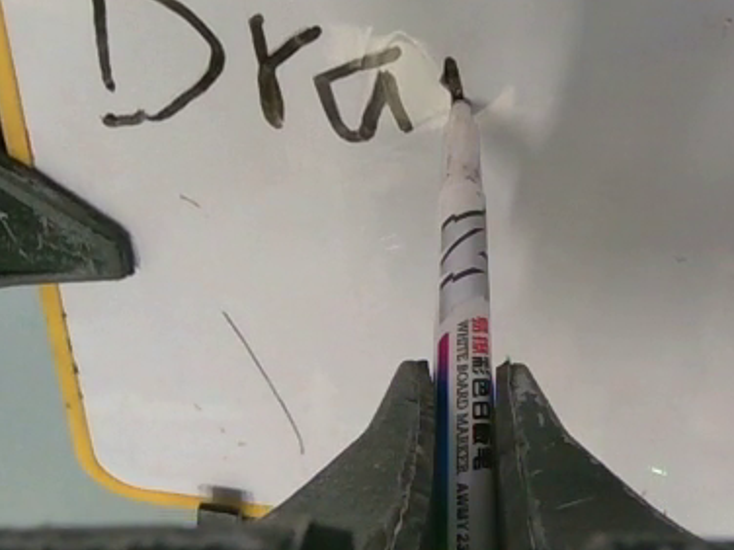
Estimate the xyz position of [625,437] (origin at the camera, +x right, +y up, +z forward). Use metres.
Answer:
(0.072, -0.045, 0.226)

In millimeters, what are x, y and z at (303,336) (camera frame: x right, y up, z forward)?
(-16, -17, 232)

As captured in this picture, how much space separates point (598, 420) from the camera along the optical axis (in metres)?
0.23

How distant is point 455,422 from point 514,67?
0.09 m

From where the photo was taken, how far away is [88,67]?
0.20 metres

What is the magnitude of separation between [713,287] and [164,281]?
141mm

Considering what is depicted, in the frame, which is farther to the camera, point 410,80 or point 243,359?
point 243,359

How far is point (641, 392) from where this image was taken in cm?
21.6

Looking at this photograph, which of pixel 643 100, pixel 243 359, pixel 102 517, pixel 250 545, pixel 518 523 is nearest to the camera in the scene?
pixel 250 545

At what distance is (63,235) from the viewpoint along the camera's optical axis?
8.61 inches

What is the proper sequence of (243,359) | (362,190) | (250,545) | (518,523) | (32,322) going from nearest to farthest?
(250,545) → (518,523) → (362,190) → (243,359) → (32,322)

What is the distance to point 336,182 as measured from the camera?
202mm

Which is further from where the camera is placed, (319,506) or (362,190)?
(362,190)

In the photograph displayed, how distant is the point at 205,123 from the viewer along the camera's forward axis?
0.658 feet

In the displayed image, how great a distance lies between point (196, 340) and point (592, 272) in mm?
111

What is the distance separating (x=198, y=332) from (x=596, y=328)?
0.357 ft

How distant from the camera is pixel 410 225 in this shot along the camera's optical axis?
204 millimetres

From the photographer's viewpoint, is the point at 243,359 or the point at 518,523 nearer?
the point at 518,523

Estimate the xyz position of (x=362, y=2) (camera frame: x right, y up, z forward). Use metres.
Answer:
(-0.001, 0.056, 0.175)

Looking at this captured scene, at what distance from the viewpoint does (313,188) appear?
20.4cm

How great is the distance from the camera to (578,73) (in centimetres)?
17.2

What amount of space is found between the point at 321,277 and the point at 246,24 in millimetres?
66
